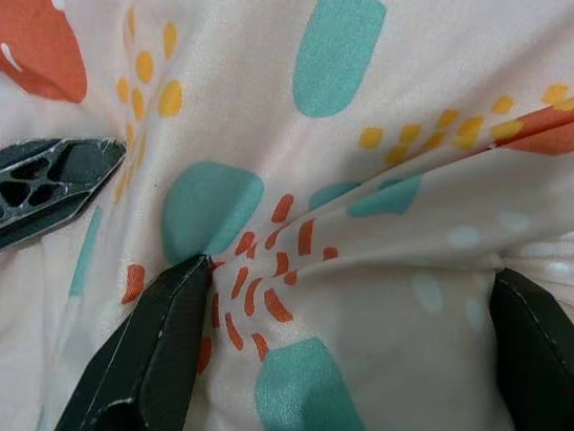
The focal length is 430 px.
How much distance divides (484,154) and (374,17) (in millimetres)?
35

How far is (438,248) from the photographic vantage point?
3.42 inches

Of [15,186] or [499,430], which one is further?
[15,186]

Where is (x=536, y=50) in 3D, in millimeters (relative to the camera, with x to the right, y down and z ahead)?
(49, -32, 80)

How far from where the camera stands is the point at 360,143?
8.9 cm

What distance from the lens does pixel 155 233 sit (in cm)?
9.8

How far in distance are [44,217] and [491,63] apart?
119 millimetres

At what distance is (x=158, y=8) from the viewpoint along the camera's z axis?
9.5 cm

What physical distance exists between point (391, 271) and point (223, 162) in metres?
0.04

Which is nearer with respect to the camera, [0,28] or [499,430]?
[499,430]

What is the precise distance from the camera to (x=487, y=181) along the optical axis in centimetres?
8.4

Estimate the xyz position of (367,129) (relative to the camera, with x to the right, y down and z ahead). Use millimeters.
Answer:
(17, -18, 88)

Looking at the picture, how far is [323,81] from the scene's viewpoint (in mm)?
87

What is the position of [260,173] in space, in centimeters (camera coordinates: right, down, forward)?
(-0.6, -1.0, 9.7)

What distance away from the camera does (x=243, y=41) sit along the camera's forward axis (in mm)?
86

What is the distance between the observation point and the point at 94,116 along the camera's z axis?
0.391 feet

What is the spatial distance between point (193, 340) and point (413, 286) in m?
0.05

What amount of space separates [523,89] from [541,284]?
0.146 feet

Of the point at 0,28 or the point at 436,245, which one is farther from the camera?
the point at 0,28

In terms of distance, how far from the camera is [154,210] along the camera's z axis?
0.316 feet

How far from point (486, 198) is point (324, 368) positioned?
0.05 meters
